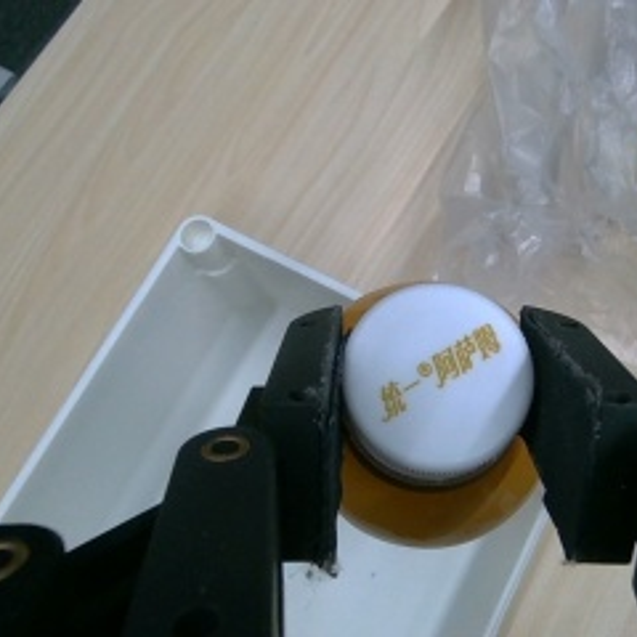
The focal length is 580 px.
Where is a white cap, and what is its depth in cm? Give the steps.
Position in the image: (439, 378)
Opposite edges: (437, 285), (437, 481)
Span in the image = 481 − 285 = 196 px
Actual span ≈ 3.2 cm
Distance from the camera = focal length × actual span / span in the image = 580 × 3.2 / 196 = 9.5 cm
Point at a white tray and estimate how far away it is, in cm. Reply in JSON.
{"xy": [189, 351], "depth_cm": 31.4}
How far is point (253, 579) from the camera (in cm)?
5.0
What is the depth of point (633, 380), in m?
0.079
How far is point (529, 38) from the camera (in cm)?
28.0
